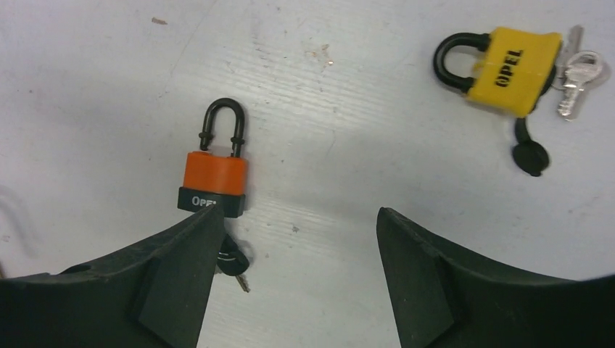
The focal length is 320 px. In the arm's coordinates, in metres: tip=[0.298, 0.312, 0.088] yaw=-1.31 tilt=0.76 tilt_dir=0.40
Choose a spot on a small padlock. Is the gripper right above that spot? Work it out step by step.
Small padlock: at (214, 175)
Where the gripper would land: (315, 184)
Error right in the picture: about -0.069 m
Error up in the picture: about 0.007 m
Picture right, in the arm's axes = (cos(yaw), sin(yaw)) = (cos(-1.31), sin(-1.31)) = (0.258, -0.966)
Picture up, in the arm's axes = (-sin(yaw), cos(yaw)) = (0.966, 0.258)
Move = error right * picture right + error up * picture up = -0.069 * (0.258, -0.966) + 0.007 * (0.966, 0.258) = (-0.011, 0.068) m
New position = tip + move = (0.298, 0.312) + (-0.011, 0.068) = (0.287, 0.380) m
Length of the move = sqrt((-0.011)^2 + 0.068^2) = 0.069 m
Lined up (within 0.02 m)? 0.069 >= 0.02, so no
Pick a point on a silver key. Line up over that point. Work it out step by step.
Silver key: at (584, 64)
Where the gripper would land: (315, 184)
Error right in the picture: about 0.173 m
Error up in the picture: about 0.081 m
Picture right, in the arm's axes = (cos(yaw), sin(yaw)) = (cos(-1.31), sin(-1.31)) = (0.258, -0.966)
Picture up, in the arm's axes = (-sin(yaw), cos(yaw)) = (0.966, 0.258)
Move = error right * picture right + error up * picture up = 0.173 * (0.258, -0.966) + 0.081 * (0.966, 0.258) = (0.123, -0.146) m
New position = tip + move = (0.298, 0.312) + (0.123, -0.146) = (0.421, 0.166) m
Length of the move = sqrt(0.123^2 + (-0.146)^2) = 0.191 m
Lined up to begin with (within 0.02 m)? 0.191 >= 0.02, so no
